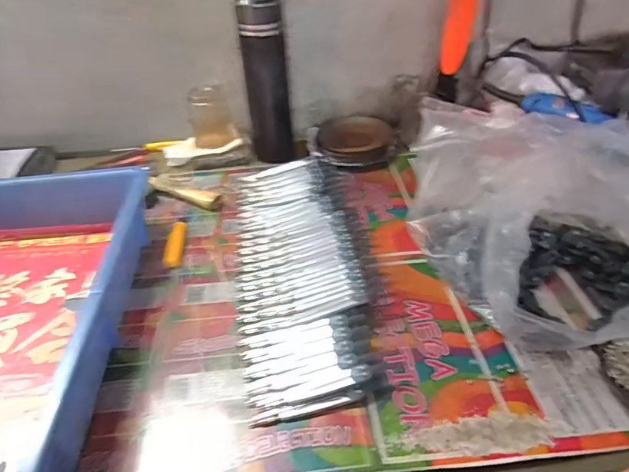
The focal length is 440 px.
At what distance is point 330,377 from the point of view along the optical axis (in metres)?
0.372

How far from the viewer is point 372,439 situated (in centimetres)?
33.8

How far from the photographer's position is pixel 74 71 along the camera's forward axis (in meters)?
0.693

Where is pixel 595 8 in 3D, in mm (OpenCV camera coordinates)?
(422, -341, 660)

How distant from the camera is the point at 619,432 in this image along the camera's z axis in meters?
0.333

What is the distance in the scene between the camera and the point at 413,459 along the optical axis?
12.64 inches

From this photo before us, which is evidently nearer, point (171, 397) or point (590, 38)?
point (171, 397)

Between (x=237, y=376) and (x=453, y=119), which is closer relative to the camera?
(x=237, y=376)

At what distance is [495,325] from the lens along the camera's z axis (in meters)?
0.410

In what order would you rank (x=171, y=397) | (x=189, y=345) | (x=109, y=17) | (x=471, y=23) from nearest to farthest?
(x=171, y=397)
(x=189, y=345)
(x=471, y=23)
(x=109, y=17)

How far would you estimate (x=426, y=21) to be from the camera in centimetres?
64.2

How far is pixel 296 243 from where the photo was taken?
0.504 m

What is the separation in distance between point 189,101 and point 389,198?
33.0 cm

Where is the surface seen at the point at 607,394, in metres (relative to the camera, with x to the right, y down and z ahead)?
(0.236, 0.128, 0.354)

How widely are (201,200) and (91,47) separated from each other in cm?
33.0

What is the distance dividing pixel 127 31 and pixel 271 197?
0.375 metres

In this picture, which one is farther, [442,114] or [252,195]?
[252,195]

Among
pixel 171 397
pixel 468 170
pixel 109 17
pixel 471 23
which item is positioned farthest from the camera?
pixel 109 17

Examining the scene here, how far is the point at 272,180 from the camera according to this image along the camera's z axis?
620 millimetres

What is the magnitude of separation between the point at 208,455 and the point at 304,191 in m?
0.331

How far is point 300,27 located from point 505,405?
1.902 feet

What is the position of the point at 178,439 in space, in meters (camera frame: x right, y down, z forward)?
(-0.107, 0.161, 0.348)

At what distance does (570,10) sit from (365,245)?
524 millimetres
